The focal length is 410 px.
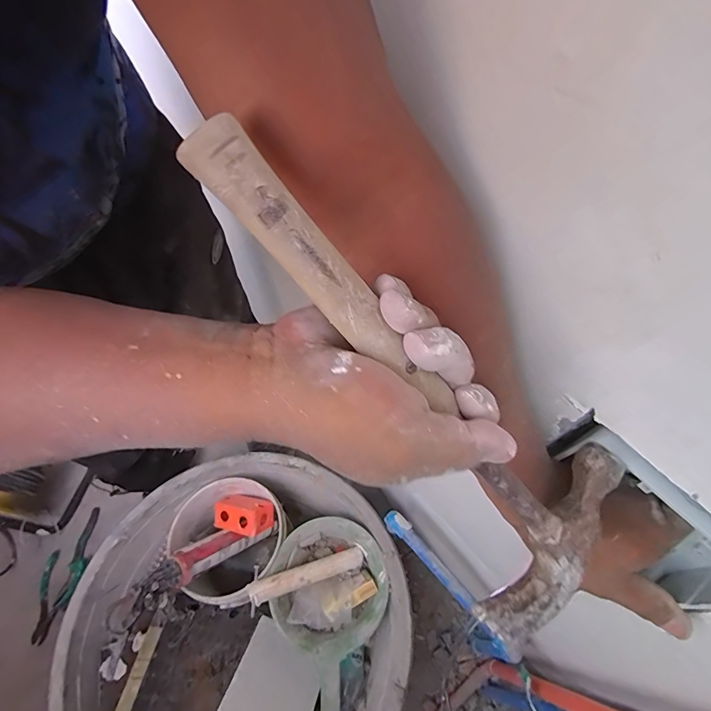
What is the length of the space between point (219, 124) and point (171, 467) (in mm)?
891

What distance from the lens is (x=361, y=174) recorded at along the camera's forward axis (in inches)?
7.23

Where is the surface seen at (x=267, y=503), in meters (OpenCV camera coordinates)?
(-0.171, 0.287, 0.793)

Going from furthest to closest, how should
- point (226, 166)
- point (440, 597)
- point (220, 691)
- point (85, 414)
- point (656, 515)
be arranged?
point (440, 597), point (220, 691), point (656, 515), point (85, 414), point (226, 166)

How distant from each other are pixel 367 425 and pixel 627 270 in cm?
13.6

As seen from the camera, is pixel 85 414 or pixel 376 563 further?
pixel 376 563

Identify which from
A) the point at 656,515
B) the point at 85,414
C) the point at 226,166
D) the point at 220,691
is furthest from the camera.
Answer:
the point at 220,691

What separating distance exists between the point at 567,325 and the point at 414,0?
0.18 metres

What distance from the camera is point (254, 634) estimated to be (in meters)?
0.73

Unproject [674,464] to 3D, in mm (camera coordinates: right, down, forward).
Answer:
(173, 59, 222)

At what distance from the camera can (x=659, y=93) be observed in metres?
0.14

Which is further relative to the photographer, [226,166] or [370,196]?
[370,196]

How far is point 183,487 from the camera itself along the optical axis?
785mm

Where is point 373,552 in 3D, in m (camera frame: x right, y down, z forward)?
(0.032, 0.350, 0.730)

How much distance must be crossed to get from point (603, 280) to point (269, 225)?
15.5 cm

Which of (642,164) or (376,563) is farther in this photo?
(376,563)

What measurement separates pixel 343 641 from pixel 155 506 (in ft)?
1.42

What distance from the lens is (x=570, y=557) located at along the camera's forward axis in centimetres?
21.6

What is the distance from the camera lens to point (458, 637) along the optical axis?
31.72 inches

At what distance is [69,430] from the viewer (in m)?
0.18

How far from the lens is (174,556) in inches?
26.32

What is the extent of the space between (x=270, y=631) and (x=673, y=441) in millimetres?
781

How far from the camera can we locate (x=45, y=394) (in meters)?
0.17
